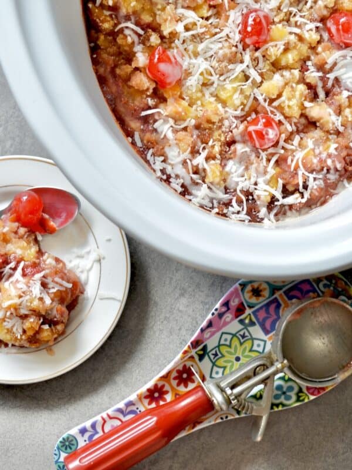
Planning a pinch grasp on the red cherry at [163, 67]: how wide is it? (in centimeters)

2.2 centimeters

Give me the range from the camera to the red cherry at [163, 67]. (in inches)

19.2 inches

